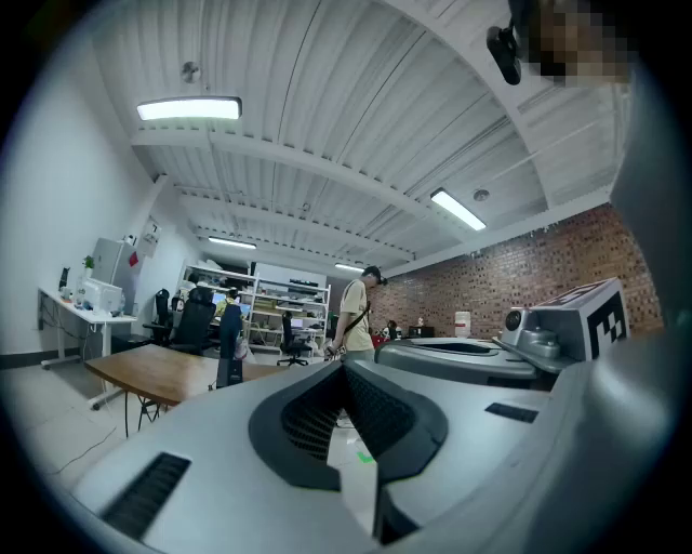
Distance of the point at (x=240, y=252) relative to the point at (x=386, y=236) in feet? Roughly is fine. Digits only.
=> 13
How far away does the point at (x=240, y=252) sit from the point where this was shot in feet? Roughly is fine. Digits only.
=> 14
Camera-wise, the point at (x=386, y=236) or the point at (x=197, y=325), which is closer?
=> point at (x=197, y=325)
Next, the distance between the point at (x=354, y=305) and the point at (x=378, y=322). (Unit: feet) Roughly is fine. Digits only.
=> 12
